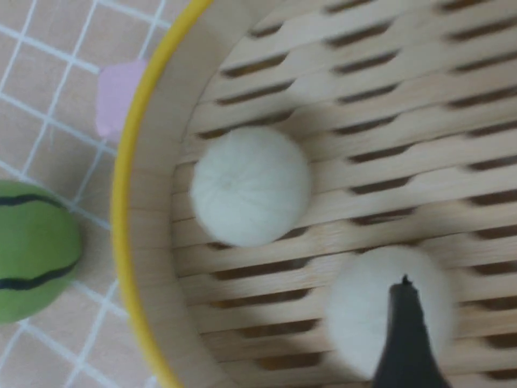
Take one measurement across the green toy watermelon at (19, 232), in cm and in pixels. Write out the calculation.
True size ≈ 7.1 cm
Edges: (19, 182), (19, 319)
Size in the image = 319 - 182 = 137 px
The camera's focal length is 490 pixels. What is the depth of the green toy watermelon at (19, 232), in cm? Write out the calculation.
Distance = focal length * true size / size in the image = 490 * 7.1 / 137 = 25.4 cm
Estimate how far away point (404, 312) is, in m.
0.098
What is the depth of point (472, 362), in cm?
19.7
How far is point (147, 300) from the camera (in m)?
0.219
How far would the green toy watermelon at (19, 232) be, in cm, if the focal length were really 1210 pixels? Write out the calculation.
Distance = focal length * true size / size in the image = 1210 * 7.1 / 137 = 62.7 cm
